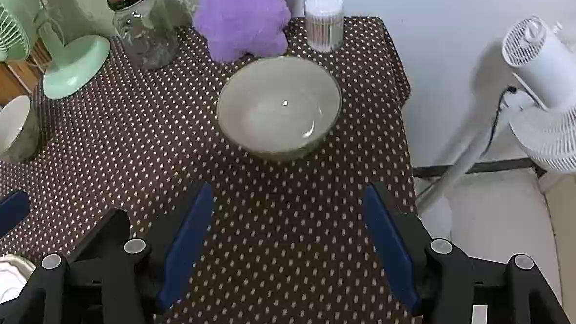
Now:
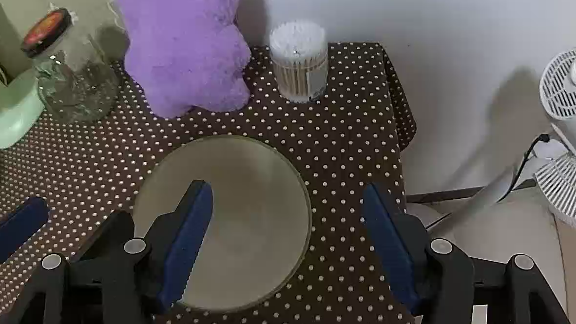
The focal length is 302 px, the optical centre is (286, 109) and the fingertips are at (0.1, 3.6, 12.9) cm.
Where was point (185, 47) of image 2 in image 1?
[248, 6]
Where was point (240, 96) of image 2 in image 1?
[282, 44]
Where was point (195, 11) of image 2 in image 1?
out of view
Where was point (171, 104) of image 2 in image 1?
[231, 49]
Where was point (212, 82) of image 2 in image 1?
[264, 31]
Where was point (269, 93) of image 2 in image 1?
[300, 47]
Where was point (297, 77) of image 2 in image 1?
[323, 30]
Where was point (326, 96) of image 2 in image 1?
[342, 49]
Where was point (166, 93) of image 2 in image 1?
[228, 41]
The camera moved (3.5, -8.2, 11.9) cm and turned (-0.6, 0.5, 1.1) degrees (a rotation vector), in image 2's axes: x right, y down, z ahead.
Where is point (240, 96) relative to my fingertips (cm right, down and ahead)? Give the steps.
In image 1: (282, 44)
Lens distortion: small
With the camera's turn undone = (282, 44) rotated by (0.6, -0.5, -1.1) degrees = (278, 41)
Parallax in y = 41 - 96 = -55 px
Pixels from centre = 41 - 109 = -68 px
Depth = (focal length · move down - pixels from centre · move ahead) / parallax = (302 · (-8.2) - (-68) · 11.9) / (-55) = (-2476.4 - (-809.2)) / (-55) = -1667.2 / (-55) = 30.3 cm
Right of the camera = (x - centre x) · depth / focal length = (240 - 286) · 30.3 / 302 = -4.6 cm
Down from the camera = (y - centre y) · depth / focal length = (96 - 109) · 30.3 / 302 = -1.3 cm
From the fingertips = (right, down, depth) - fingertips = (-4.6, -1.3, 30.3) - (0.1, 3.6, 12.9) = (-4.7, -4.9, 17.4) cm
Between the fingers? no
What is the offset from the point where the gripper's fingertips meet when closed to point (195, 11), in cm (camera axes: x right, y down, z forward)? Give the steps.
In image 1: out of view, so can't triangulate
Depth by eye ≈ 24.6 cm
Right of the camera ≈ -8.0 cm
Down from the camera ≈ -8.6 cm
From the fingertips = (right, down, depth) - fingertips = (-8.0, -8.6, 24.6) - (0.1, 3.6, 12.9) = (-8.1, -12.2, 11.7) cm
Between the fingers? no
